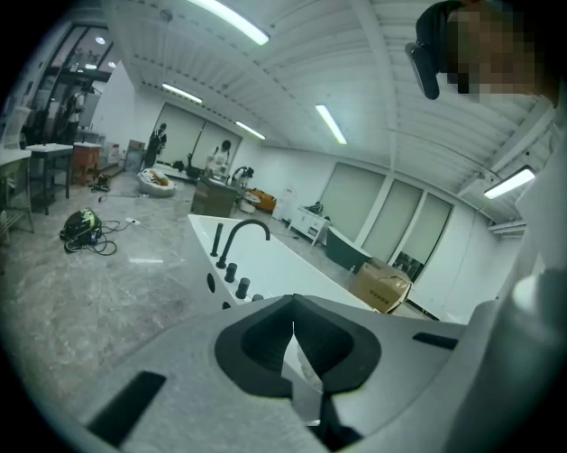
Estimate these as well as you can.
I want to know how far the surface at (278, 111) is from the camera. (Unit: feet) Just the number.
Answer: 9.4
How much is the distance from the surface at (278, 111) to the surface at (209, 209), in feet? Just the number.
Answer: 9.8
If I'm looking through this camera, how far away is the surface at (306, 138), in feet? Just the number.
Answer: 12.5
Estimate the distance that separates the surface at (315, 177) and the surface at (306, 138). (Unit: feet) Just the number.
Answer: 4.2
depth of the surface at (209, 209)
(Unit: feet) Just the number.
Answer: 6.5
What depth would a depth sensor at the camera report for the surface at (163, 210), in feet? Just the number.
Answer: 6.3
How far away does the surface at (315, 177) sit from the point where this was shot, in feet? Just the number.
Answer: 13.5
